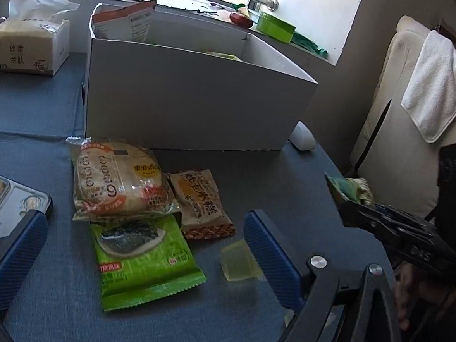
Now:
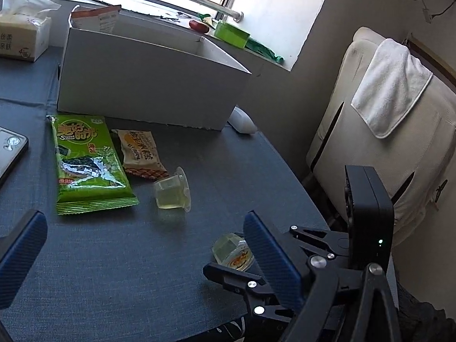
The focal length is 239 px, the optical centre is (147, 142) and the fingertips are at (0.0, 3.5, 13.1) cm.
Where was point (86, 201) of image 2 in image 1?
[139, 289]
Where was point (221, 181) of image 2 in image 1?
[291, 224]
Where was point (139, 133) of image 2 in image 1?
[197, 175]
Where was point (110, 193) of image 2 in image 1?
[169, 273]
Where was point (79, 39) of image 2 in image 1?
[106, 53]
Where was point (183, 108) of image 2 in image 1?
[243, 130]
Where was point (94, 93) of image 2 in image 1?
[133, 121]
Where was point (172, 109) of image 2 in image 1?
[230, 132]
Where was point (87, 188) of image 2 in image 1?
[139, 272]
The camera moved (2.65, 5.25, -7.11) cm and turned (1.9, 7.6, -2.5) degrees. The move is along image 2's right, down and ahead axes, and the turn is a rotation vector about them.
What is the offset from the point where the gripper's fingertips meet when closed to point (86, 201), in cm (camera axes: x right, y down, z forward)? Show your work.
In image 1: (139, 289)
Lens distortion: too large to triangulate
Depth: about 21.0 cm
Right of the camera: about -5.6 cm
Down from the camera: about 5.4 cm
From the fingertips = (right, down, depth) - fingertips = (-5.6, 5.4, 21.0) - (0.0, 3.5, 13.1) = (-5.6, 1.9, 7.9) cm
Between the fingers? no
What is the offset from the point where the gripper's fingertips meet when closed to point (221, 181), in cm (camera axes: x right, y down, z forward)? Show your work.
In image 1: (291, 224)
Lens distortion: too large to triangulate
Depth: about 31.0 cm
Right of the camera: about 10.1 cm
Down from the camera: about 5.3 cm
From the fingertips = (right, down, depth) - fingertips = (10.1, 5.3, 31.0) - (0.0, 3.5, 13.1) = (10.1, 1.8, 17.9) cm
Between the fingers? no
